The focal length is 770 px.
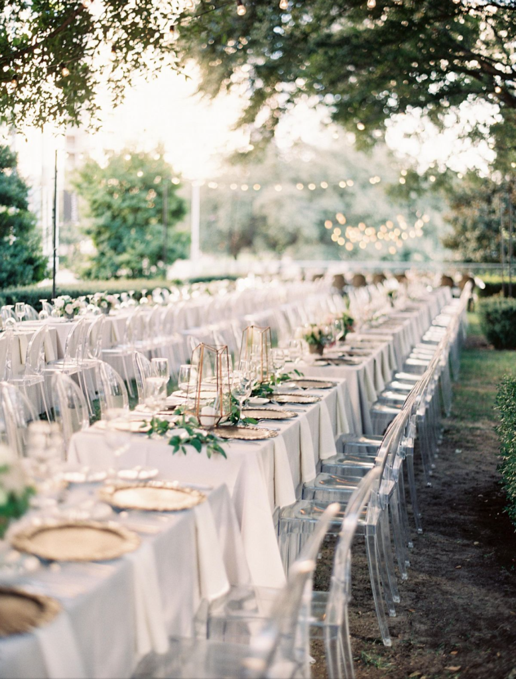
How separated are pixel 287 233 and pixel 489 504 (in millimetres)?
32602

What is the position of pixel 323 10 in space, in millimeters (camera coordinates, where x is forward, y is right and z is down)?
(10227, 864, -4347)

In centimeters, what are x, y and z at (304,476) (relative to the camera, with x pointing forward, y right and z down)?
(417, 25, 74)

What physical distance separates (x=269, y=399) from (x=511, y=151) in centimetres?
821

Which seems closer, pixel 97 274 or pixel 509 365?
pixel 509 365

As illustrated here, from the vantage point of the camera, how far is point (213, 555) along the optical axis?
105 inches

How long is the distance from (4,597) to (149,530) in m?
0.54

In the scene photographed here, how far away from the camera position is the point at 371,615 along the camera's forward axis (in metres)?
3.83

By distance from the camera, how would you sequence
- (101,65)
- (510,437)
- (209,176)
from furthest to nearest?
(209,176), (101,65), (510,437)

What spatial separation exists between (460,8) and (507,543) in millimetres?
7098

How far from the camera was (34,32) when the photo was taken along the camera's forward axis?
7176 millimetres

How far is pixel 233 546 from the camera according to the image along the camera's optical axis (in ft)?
10.0

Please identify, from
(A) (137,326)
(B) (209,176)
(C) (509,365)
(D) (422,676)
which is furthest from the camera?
(B) (209,176)

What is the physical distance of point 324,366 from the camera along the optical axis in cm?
596

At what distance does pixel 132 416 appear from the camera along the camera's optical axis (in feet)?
12.7

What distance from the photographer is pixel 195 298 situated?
12.7 meters

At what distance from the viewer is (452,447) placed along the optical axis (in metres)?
7.20

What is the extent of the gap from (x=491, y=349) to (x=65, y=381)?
12.1m

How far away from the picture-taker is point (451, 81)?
10.9 metres

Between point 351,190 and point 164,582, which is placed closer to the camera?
point 164,582

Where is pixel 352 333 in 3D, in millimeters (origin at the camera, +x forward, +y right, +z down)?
(8273, 1011, -60)

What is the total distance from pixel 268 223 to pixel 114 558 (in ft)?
116

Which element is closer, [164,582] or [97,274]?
[164,582]
